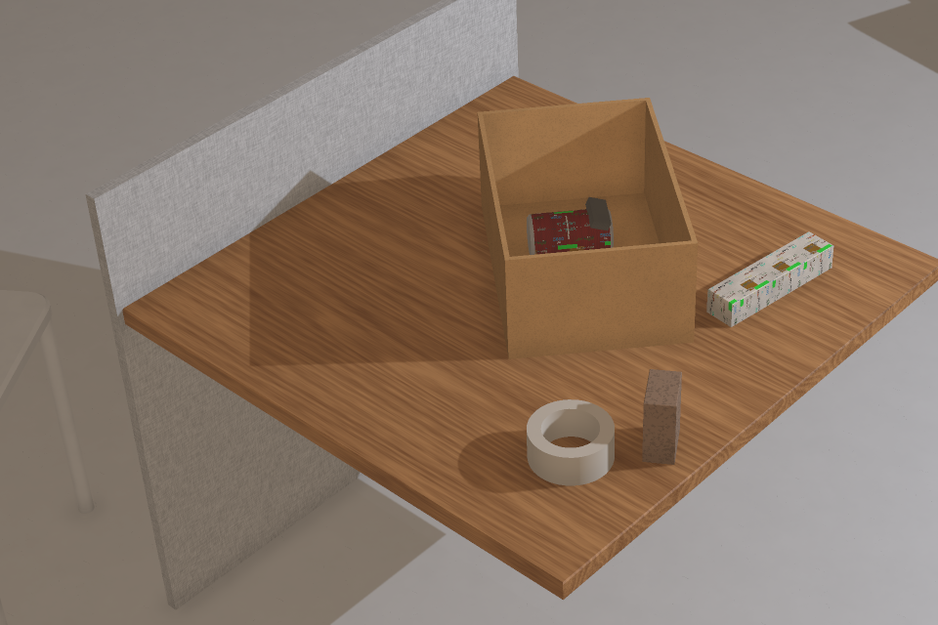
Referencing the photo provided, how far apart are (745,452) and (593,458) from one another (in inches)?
40.90

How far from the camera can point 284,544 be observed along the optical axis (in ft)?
10.499

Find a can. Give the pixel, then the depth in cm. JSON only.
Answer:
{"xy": [565, 232], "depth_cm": 272.1}

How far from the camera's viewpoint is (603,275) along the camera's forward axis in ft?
8.237

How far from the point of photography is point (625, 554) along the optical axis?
3.148 m

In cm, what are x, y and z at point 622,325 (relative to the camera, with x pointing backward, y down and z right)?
(-256.6, 1.8, 21.2)

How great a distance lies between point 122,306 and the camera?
8.894ft

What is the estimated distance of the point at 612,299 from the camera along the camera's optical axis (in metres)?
2.536

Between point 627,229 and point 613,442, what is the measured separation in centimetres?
52.3

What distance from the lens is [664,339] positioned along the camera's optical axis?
8.490 feet

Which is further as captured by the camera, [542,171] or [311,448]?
[311,448]

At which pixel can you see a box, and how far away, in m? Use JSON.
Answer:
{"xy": [661, 416], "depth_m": 2.352}

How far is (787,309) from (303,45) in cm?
220.9

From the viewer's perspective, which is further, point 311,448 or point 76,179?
point 76,179

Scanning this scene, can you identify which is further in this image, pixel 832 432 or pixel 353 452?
pixel 832 432

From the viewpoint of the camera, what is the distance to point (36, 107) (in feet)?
14.405

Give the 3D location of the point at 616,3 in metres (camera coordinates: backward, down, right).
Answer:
(-4.678, -0.777, 0.370)

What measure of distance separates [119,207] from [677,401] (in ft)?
2.778

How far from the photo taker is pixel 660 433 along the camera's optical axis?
93.28 inches
